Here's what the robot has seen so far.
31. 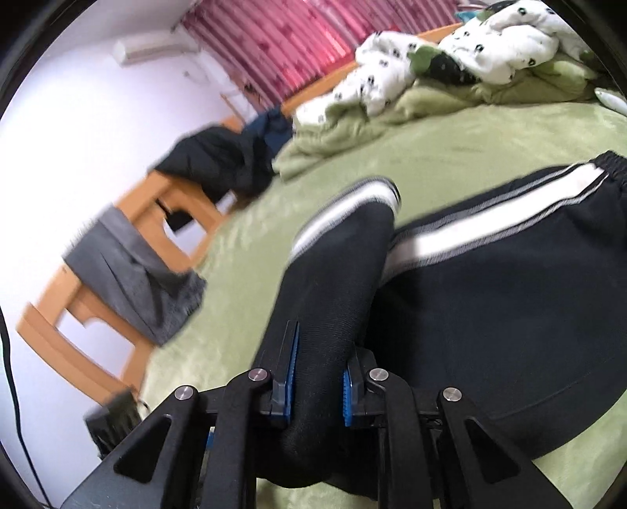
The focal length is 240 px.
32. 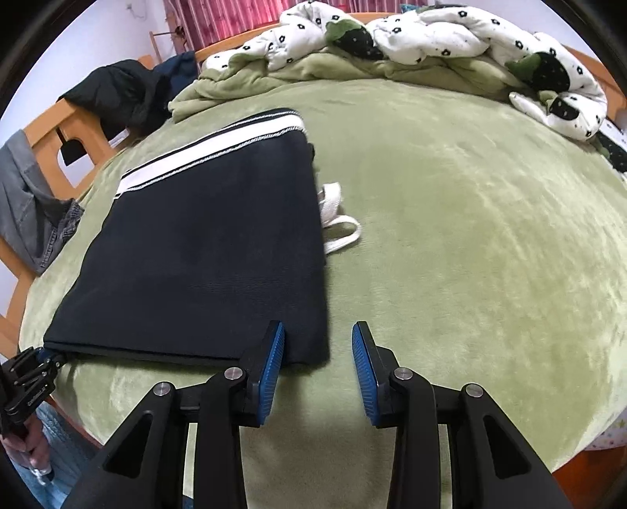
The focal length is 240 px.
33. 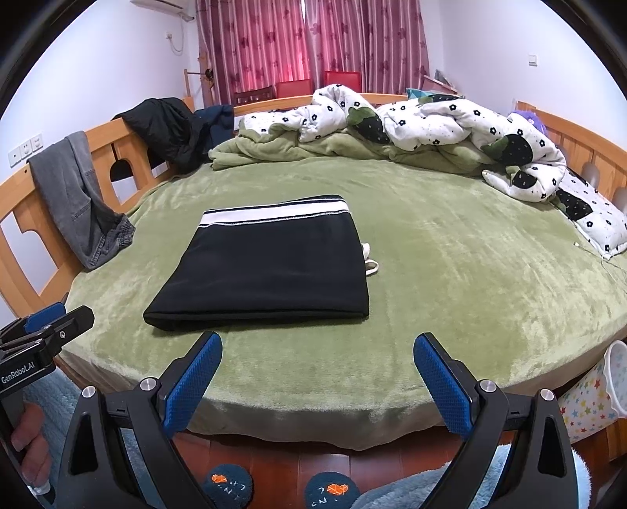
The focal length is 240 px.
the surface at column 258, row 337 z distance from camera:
31.2 centimetres.
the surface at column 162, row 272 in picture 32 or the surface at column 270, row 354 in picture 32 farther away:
The surface at column 162, row 272 in picture 32.
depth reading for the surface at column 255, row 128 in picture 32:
21.8 centimetres.
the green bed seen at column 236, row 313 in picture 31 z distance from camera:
42.9 centimetres.
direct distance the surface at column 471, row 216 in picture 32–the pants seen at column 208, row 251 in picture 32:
22.5 centimetres.
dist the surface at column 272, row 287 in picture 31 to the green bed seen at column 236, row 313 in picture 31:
9.1 centimetres.
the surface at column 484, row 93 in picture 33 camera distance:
137.7 centimetres.
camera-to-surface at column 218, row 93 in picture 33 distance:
219.9 centimetres.
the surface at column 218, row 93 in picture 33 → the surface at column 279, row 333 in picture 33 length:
309.1 centimetres.
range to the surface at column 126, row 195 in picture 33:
77.7 centimetres.
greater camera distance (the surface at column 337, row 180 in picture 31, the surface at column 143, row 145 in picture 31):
The surface at column 143, row 145 in picture 31.
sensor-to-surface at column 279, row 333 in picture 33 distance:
31.6 centimetres.
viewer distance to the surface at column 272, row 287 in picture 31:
41.9 centimetres.
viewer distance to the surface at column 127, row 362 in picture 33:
27.0 centimetres.
